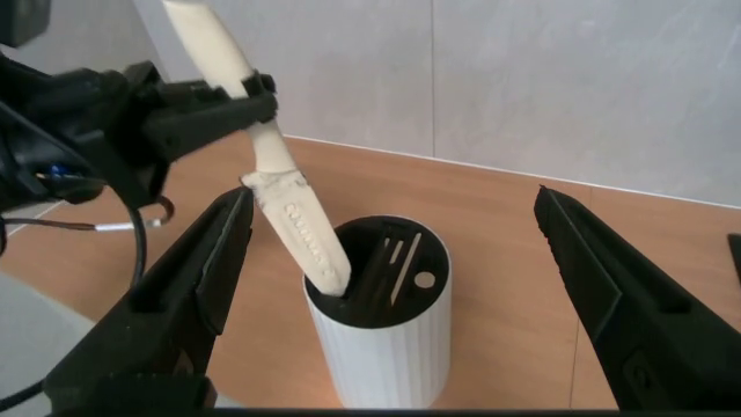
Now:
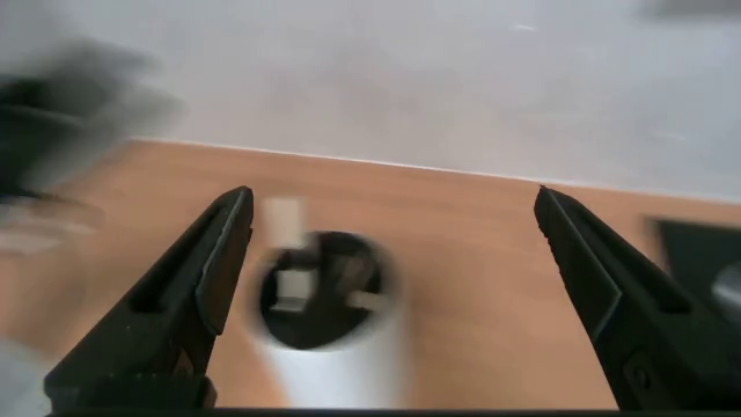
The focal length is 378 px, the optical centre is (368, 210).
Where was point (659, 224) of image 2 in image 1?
[733, 242]
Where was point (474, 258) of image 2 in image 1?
[523, 261]
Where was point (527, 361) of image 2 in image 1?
[577, 373]
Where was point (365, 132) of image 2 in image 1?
[417, 123]
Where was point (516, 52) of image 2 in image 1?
[591, 48]
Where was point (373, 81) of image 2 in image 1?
[431, 71]
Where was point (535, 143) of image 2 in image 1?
[599, 145]
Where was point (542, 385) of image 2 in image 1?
[593, 399]
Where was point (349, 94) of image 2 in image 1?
[405, 83]
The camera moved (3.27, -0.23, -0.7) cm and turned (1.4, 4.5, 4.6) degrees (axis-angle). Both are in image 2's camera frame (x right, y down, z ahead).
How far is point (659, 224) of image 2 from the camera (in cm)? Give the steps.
Same point in image 1: (733, 242)
Lens distortion: small
With the camera's turn undone = (733, 242) rotated by (-1.4, -4.5, -4.6) degrees = (682, 223)
Shift in x = 682 - 659 = 23 px
Pixels from centre = 682 - 368 = 314 px
Depth = (focal length · move right - pixels from centre · move ahead) / shift = (378 · 3.27 - 314 · (-0.7)) / 23 = (1236.06 - (-219.8)) / 23 = 1455.86 / 23 = 63.3 cm
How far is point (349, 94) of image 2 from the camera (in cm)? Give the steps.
Same point in image 1: (405, 83)
Lens distortion: small
With the camera's turn undone = (405, 83) rotated by (-1.4, -4.5, -4.6) degrees = (365, 92)
Shift in x = 365 - 349 = 16 px
Pixels from centre = 365 - 368 = -3 px
Depth = (focal length · move right - pixels from centre · move ahead) / shift = (378 · 3.27 - (-3) · (-0.7)) / 16 = (1236.06 - 2.1) / 16 = 1233.96 / 16 = 77.1 cm
